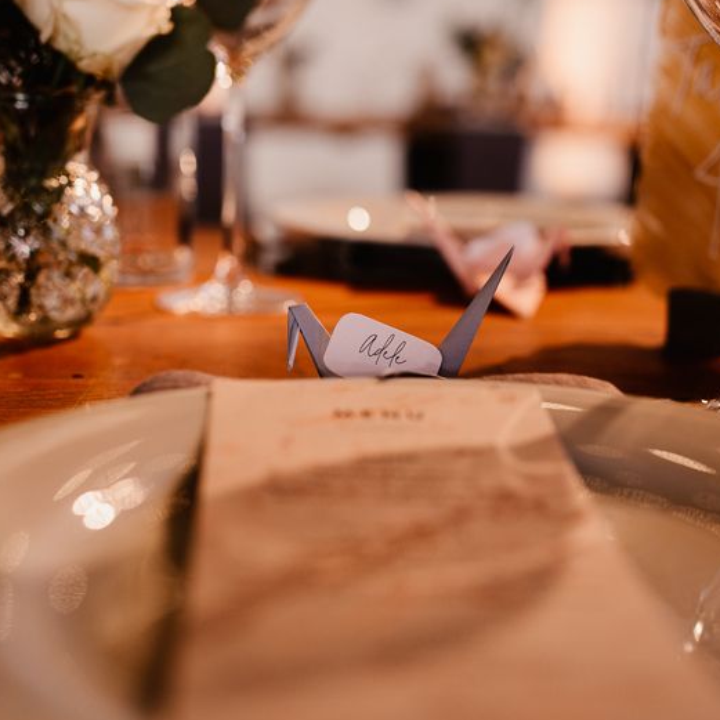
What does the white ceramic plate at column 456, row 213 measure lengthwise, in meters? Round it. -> 0.25 m
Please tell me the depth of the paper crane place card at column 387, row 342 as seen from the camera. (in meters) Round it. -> 0.55 m
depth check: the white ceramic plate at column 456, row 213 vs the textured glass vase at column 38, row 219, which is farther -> the white ceramic plate
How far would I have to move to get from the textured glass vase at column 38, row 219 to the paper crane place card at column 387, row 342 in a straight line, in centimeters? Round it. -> 23 cm
